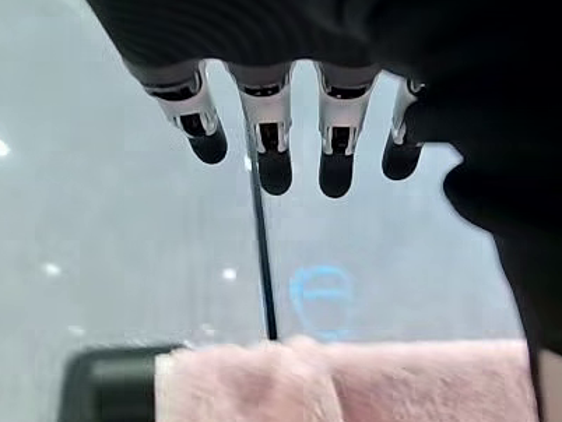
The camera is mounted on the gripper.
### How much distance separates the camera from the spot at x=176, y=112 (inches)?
Around 5.8 in.

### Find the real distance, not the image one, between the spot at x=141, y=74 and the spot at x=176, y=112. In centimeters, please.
Around 3.6 cm.

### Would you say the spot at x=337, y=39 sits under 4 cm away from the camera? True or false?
False.

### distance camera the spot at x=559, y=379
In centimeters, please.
Around 5.7 cm.

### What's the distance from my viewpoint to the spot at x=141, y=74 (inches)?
Around 4.4 in.

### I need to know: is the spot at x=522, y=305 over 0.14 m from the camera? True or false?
False.

